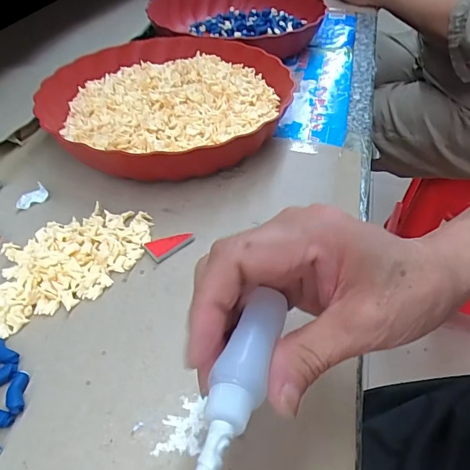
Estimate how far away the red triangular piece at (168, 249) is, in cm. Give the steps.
Endpoints: (148, 253), (193, 236)
Real span ≈ 3.7 cm
Apparent span = √((193 − 148)² + (253 − 236)²) = 48 px
Focal length ≈ 420 px
Distance from the camera = focal length × real span / apparent span = 420 × 3.7 / 48 = 32.4 cm
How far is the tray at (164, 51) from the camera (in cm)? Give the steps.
Endpoints: (33, 100), (292, 100)
Real span ≈ 26.3 cm
Apparent span = 292 − 33 = 259 px
Distance from the camera = focal length × real span / apparent span = 420 × 26.3 / 259 = 42.6 cm
